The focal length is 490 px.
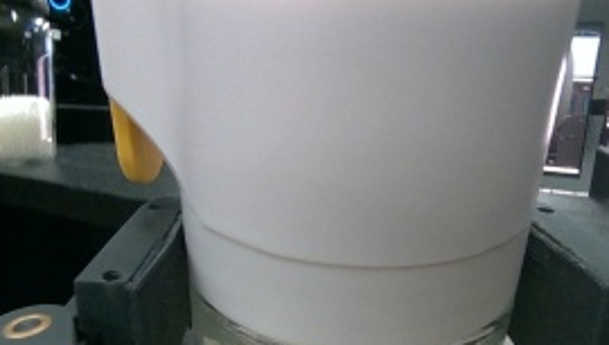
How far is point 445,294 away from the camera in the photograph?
2.55 inches

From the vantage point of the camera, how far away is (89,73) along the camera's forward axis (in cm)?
134.4

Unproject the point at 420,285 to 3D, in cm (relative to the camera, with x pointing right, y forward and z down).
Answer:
(1.5, 6.3, 1.5)

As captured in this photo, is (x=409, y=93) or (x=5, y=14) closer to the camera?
(x=409, y=93)

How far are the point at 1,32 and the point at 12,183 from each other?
3.06 inches

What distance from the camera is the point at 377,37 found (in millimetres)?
50

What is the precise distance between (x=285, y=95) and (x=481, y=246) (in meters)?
0.033

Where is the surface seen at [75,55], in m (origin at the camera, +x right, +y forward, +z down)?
(-0.615, 1.315, -0.315)

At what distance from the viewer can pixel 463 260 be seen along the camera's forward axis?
64 millimetres

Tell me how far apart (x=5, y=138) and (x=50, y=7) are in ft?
3.894

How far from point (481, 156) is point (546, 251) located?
0.033 m

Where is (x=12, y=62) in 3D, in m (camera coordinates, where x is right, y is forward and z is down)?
(-0.148, 0.246, -0.056)

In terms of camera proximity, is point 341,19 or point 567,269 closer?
point 341,19

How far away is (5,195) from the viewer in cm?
23.0

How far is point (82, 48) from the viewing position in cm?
132.5

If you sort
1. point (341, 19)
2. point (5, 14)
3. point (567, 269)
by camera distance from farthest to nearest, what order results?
point (5, 14) → point (567, 269) → point (341, 19)

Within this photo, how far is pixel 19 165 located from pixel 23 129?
0.062 ft

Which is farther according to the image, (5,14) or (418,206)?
(5,14)

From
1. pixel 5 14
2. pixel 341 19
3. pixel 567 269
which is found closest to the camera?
pixel 341 19

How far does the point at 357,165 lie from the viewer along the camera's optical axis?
0.055 m

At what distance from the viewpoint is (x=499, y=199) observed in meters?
0.063

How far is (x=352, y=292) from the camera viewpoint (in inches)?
2.44
